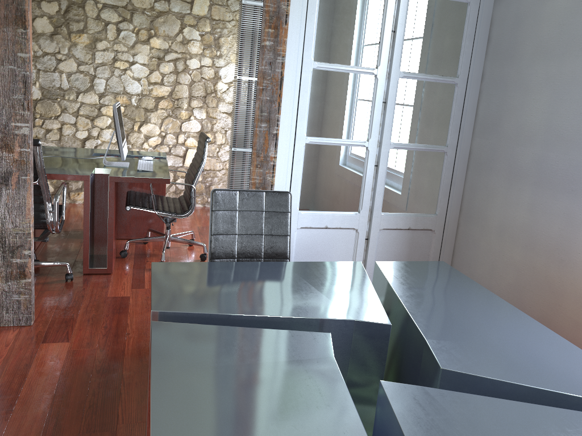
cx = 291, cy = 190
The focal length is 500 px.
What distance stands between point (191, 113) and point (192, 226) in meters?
1.35

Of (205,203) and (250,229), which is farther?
(205,203)

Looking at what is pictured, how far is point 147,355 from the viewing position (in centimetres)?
267

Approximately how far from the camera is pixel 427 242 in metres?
3.35

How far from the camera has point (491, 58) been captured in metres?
3.08

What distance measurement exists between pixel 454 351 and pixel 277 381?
634 millimetres

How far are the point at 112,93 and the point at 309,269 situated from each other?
394 centimetres

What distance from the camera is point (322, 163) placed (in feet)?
9.93

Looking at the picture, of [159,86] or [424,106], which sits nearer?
[424,106]

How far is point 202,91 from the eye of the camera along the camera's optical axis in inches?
221

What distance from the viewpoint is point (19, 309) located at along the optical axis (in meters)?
2.82

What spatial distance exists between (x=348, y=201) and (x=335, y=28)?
103cm

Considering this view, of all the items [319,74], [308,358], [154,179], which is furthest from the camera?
[154,179]

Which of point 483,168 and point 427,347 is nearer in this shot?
point 427,347

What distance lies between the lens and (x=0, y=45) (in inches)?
99.2

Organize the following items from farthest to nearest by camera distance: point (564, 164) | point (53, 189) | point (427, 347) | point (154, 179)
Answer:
1. point (53, 189)
2. point (154, 179)
3. point (564, 164)
4. point (427, 347)

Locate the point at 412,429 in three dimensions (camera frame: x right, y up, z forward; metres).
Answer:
(0.30, -0.59, 1.24)

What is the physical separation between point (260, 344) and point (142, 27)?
15.0 ft

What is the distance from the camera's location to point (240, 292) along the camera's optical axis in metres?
1.96

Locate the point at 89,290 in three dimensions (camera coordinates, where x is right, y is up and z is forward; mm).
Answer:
(-1356, -677, 3387)

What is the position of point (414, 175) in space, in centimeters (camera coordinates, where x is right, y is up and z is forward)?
(79, 9, 321)

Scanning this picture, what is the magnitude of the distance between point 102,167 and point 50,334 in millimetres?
1408

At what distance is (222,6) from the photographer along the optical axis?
5482 mm
